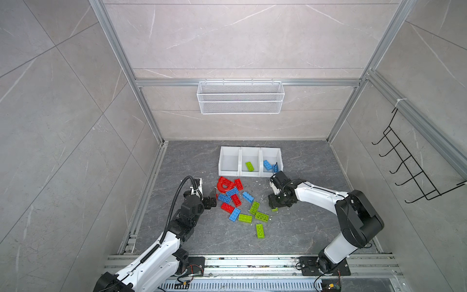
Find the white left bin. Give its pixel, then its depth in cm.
(229, 164), 108.8 cm
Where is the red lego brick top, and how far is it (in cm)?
(238, 182), 99.9 cm
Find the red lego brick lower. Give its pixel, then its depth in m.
(227, 207), 0.901 m
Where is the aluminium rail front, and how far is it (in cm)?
(364, 267), 76.6 cm
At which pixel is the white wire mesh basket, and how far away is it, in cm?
(268, 99), 89.8 cm
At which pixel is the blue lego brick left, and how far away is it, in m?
(224, 198), 0.933 m
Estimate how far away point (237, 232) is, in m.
0.85
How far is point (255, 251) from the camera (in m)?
0.79
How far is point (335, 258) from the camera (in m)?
0.62
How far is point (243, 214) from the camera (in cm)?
88.7
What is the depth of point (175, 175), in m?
1.05
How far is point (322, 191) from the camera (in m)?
0.57
